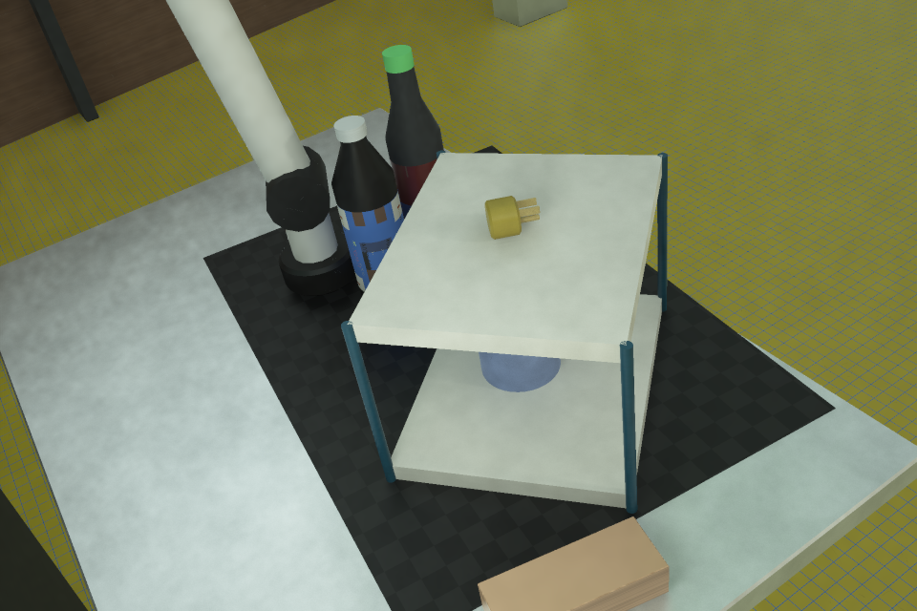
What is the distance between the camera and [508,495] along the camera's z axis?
2.393 ft

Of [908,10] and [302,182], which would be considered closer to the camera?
[302,182]

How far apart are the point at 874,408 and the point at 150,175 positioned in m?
2.151

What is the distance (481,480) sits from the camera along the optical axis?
73.0cm

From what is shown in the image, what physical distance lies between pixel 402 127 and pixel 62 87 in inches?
105.29

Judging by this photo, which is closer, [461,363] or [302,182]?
[461,363]

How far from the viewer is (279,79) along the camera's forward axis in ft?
10.519

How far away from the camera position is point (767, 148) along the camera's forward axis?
7.804ft

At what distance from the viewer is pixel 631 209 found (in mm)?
717

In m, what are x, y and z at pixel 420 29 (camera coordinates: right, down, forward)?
(-0.144, -1.056, 3.390)

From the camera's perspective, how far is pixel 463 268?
2.252 ft

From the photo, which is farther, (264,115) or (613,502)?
(264,115)

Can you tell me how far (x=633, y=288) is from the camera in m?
0.638

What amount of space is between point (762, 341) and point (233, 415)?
4.179 feet

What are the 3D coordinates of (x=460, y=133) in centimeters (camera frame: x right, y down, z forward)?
(0.7, -52.3, 269.3)

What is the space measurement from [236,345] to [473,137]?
1827 mm

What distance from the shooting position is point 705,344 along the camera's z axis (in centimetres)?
83.5

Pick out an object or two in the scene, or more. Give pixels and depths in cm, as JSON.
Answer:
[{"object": "bottle", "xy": [365, 199], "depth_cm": 86.6}, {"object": "plug", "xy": [509, 215], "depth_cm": 69.2}]
